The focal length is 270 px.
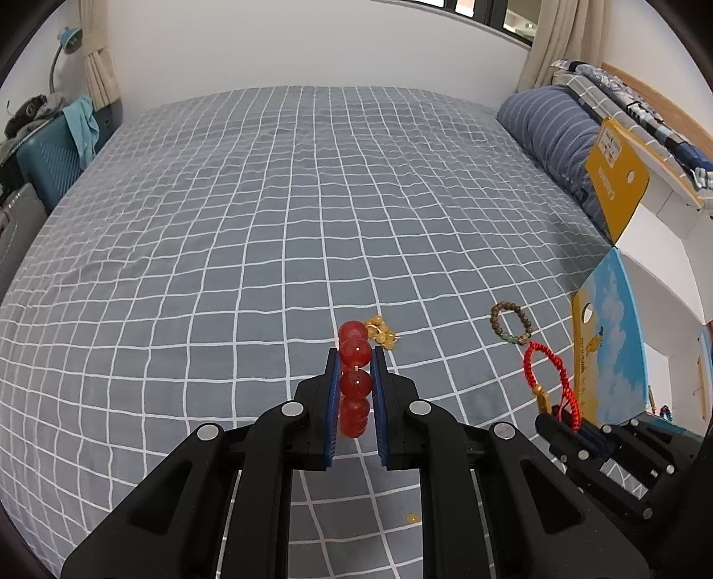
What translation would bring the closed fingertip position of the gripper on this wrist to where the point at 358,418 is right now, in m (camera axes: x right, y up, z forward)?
(0.002, -0.021, -0.018)

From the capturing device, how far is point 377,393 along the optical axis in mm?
87

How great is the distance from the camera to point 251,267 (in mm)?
305

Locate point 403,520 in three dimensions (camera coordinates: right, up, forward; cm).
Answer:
(3.8, -18.1, 15.9)

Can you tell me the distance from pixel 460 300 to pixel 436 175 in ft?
1.092

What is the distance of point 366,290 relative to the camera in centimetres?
30.0

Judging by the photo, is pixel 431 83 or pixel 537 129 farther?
pixel 431 83

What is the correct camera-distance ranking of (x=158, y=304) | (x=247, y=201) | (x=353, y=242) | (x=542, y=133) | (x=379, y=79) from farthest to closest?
(x=379, y=79) → (x=542, y=133) → (x=247, y=201) → (x=353, y=242) → (x=158, y=304)

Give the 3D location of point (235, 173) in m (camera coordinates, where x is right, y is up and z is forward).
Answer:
(-0.228, 0.228, 0.455)

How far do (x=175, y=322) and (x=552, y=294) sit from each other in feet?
1.581

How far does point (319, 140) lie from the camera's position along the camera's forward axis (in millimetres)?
564

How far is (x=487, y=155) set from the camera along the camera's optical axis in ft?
2.106

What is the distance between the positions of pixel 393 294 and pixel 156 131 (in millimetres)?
860

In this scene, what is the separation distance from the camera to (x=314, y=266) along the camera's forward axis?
314 millimetres

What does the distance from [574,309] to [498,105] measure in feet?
3.455

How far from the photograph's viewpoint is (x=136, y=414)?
176mm

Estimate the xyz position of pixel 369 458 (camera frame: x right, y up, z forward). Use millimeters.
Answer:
(12, -132, 190)

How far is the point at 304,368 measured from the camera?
235 millimetres

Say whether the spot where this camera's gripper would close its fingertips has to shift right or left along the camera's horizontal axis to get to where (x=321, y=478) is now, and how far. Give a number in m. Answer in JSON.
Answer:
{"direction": "left", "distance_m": 0.025}

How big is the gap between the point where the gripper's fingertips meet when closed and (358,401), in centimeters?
2.4

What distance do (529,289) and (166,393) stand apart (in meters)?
0.444

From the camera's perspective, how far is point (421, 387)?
0.756 feet

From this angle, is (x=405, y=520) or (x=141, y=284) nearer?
(x=405, y=520)

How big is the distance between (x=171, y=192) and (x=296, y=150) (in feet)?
0.908

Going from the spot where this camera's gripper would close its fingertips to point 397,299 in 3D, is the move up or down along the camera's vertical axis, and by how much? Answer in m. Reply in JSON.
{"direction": "up", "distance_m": 0.027}

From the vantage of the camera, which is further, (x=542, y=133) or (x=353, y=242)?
(x=542, y=133)

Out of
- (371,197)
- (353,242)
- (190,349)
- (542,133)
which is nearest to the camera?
(190,349)
